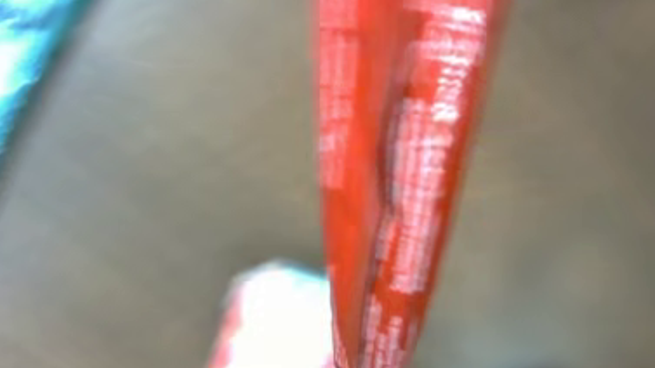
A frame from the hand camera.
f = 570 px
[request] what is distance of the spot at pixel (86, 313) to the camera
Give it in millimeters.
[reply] 311 millimeters
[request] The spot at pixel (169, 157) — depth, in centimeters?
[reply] 30.7 centimeters
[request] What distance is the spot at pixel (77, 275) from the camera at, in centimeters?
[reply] 30.9 centimeters
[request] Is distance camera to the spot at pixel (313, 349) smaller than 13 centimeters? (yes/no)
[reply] no
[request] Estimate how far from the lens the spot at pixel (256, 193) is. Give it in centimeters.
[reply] 31.0 centimeters
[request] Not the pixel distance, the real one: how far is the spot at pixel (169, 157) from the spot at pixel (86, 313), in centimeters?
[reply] 9.6 centimeters
